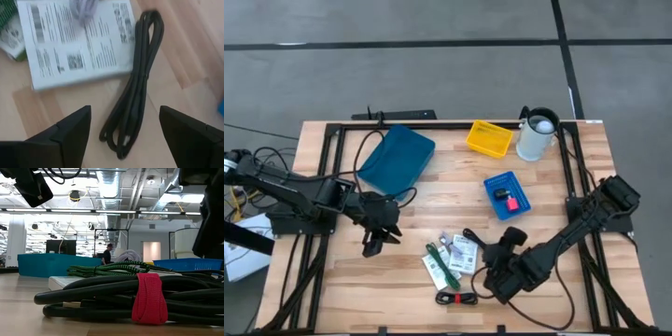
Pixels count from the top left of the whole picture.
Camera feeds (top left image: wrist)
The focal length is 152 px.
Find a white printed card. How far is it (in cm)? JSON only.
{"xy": [79, 44], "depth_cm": 14.5}
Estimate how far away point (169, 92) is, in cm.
18.1
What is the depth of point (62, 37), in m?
0.142
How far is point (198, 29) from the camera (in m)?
0.209
